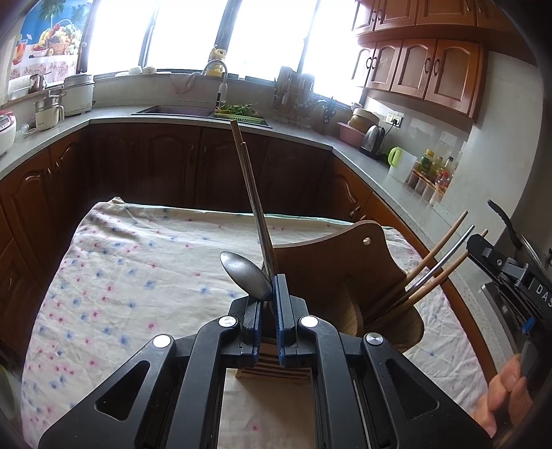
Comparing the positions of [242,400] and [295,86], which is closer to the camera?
[242,400]

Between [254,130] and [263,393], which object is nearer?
[263,393]

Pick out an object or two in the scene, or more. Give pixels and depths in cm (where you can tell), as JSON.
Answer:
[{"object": "metal spoon", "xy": [247, 275], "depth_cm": 10.4}, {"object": "sink", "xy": [173, 111]}, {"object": "flowered cloth", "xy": [138, 276], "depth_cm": 25.8}, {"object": "wooden utensil holder", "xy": [331, 266], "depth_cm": 16.3}]

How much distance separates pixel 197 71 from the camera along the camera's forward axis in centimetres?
127.9

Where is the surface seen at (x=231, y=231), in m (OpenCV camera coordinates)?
(-0.062, 0.009, 0.386)

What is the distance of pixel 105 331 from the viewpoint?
0.179m

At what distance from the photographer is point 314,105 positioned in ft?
4.172

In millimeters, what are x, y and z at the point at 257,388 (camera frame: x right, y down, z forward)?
(-8, 176, 184)

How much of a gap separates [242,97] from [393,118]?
3.730ft

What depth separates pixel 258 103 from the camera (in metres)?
1.355

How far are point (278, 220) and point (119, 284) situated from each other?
1.024 ft

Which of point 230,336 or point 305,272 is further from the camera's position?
point 305,272

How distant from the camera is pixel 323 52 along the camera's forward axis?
4.279 ft

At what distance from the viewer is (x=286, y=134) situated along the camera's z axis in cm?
103.8

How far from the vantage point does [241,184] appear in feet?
3.893

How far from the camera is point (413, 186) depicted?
2.907 ft

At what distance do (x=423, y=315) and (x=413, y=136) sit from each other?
1279 millimetres

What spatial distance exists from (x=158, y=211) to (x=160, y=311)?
20.9 cm
